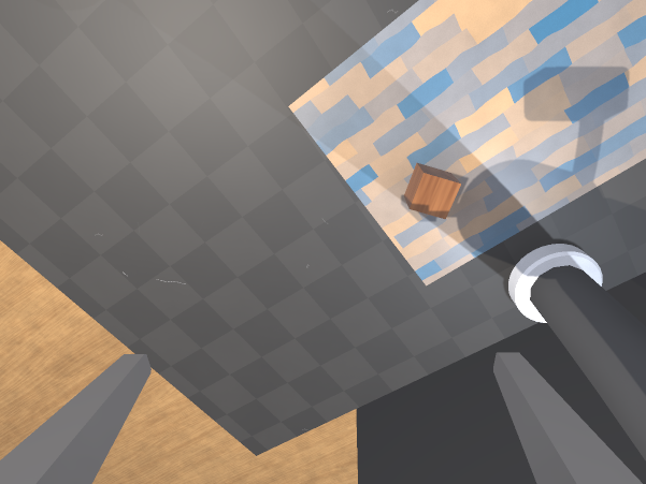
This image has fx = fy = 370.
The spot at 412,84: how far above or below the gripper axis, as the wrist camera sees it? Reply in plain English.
Estimate: 2.4 inches up.
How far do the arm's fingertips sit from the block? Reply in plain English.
The gap is 9.5 inches.
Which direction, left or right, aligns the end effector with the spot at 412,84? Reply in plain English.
Right.
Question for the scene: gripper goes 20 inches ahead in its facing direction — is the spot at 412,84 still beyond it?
no
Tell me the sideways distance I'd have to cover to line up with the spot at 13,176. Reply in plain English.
12.6 inches left, approximately.
